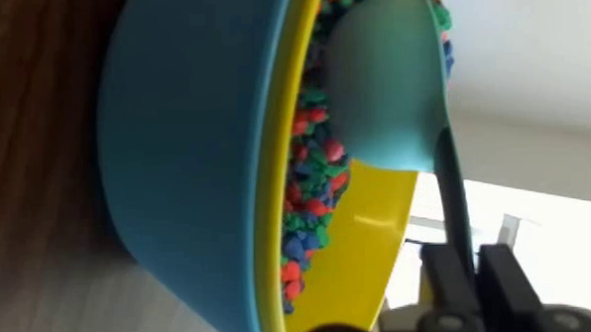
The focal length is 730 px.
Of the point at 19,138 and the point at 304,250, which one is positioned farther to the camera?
the point at 304,250

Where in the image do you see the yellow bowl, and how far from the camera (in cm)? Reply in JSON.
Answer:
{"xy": [362, 230], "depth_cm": 33.0}

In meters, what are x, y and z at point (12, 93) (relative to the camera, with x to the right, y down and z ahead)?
(-0.070, -0.018, 0.187)

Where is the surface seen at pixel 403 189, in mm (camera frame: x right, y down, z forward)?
(51, 11, 339)

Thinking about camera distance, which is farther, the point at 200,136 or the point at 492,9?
the point at 492,9

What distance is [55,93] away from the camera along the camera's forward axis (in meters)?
0.203

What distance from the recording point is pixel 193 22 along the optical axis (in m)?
0.189

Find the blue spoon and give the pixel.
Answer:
(397, 88)

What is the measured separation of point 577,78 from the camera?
167.5 centimetres

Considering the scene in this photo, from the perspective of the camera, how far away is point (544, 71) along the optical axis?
170.5 centimetres

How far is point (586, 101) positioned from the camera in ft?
5.558

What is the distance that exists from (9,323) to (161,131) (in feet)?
0.225

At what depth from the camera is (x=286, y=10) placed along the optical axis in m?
0.169

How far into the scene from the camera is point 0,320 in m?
0.199

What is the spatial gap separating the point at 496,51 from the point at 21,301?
65.27 inches

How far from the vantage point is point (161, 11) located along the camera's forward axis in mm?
201

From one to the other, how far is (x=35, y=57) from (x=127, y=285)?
0.313 feet

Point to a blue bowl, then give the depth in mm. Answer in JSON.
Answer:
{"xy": [188, 98], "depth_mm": 185}

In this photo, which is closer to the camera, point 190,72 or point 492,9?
point 190,72

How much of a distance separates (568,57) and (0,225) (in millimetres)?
1650
